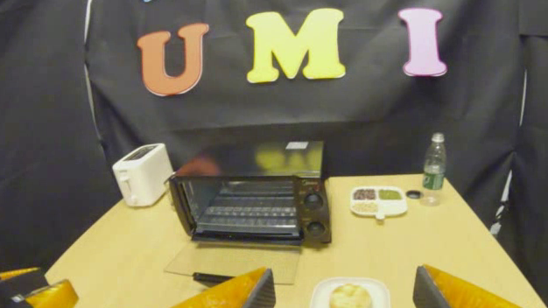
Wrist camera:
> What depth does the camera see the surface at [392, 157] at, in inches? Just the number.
38.9
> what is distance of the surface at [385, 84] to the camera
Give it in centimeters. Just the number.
93.0
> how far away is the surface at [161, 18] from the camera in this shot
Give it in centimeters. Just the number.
92.0
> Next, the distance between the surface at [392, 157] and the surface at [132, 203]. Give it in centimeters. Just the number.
96.0
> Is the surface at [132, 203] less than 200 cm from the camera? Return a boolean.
true
